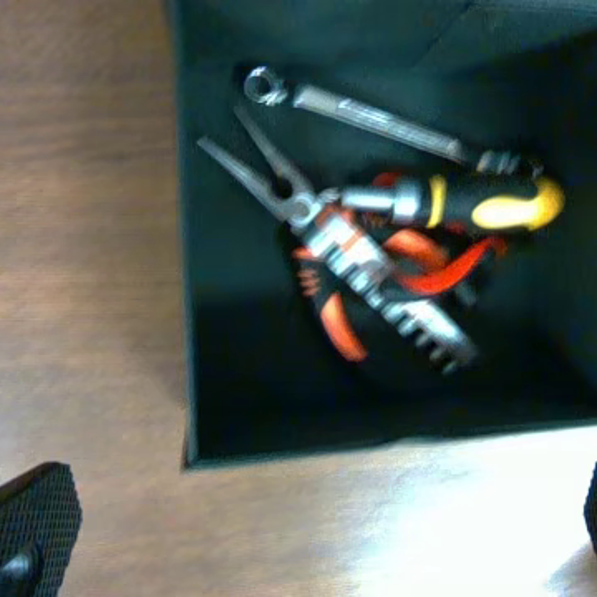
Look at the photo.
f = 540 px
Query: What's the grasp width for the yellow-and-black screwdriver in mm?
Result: 23
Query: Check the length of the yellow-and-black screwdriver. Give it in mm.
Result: 111
